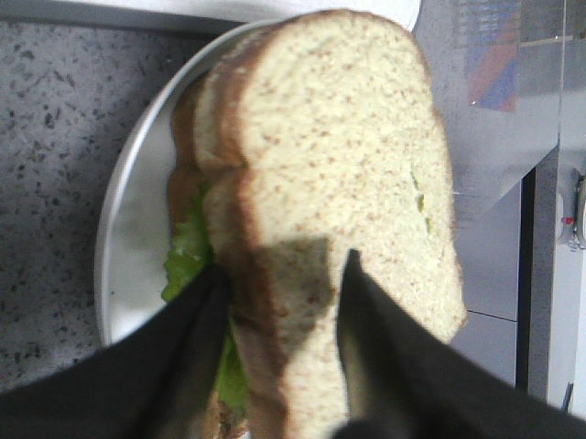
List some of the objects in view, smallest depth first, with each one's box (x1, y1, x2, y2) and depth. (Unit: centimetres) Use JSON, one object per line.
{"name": "sandwich", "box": [164, 10, 466, 439], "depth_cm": 12.8}
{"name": "white plate", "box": [94, 21, 275, 346], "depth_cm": 14.3}

